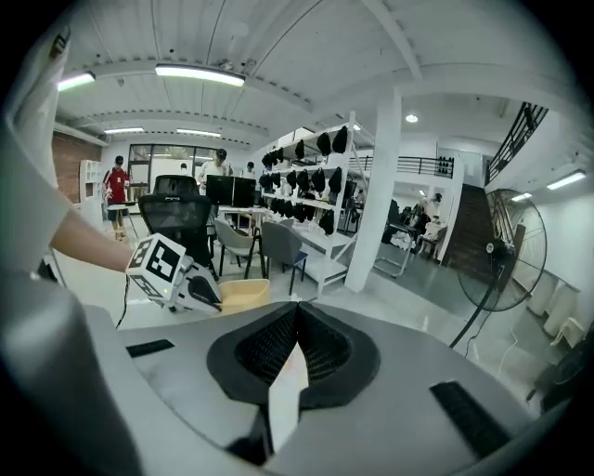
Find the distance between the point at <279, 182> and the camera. Depth: 2.279 m.
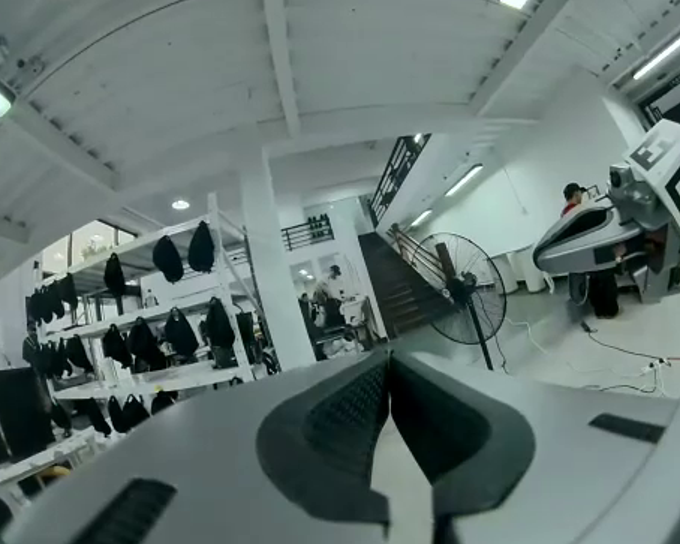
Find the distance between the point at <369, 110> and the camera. Depth: 1.884 m.
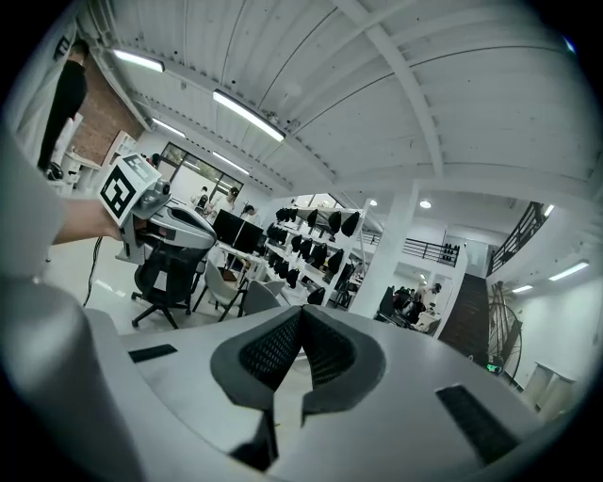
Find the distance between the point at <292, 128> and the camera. Depth: 2.090 m.
